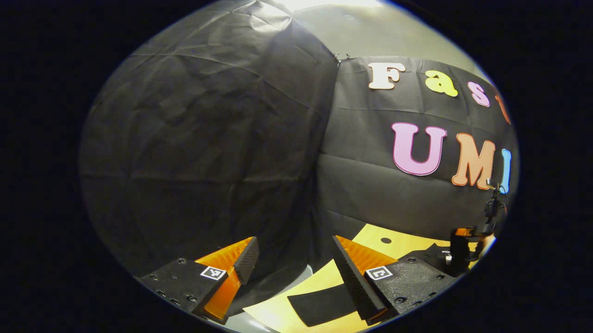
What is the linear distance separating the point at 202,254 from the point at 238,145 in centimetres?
42.5

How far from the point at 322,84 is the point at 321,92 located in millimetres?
68

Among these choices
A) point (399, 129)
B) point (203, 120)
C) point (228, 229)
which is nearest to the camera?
point (203, 120)

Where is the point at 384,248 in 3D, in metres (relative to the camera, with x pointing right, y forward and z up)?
(0.327, 0.398, -0.339)

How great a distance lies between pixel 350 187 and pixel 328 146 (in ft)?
1.03

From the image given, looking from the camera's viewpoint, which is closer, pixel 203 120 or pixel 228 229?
pixel 203 120

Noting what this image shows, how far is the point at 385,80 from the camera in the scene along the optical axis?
65.7cm

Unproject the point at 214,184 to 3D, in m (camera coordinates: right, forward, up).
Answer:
(-0.224, 0.355, -0.051)

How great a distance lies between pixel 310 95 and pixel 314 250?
1158mm

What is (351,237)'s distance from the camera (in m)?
0.73

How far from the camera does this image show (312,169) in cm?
86.0

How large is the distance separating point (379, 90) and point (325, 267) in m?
1.05

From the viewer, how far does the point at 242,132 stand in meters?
0.40

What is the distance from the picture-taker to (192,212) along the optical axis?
30.3 centimetres

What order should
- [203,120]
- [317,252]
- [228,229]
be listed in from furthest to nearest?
[317,252] → [228,229] → [203,120]

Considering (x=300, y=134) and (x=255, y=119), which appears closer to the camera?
(x=255, y=119)

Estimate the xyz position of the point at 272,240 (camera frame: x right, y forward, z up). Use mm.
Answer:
(-117, 618, -392)

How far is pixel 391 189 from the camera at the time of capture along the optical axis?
2.074ft

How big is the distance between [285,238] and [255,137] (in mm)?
615

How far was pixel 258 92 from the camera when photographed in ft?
1.34

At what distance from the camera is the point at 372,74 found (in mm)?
712

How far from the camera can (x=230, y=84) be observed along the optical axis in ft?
1.04

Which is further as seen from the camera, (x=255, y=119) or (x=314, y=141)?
(x=314, y=141)
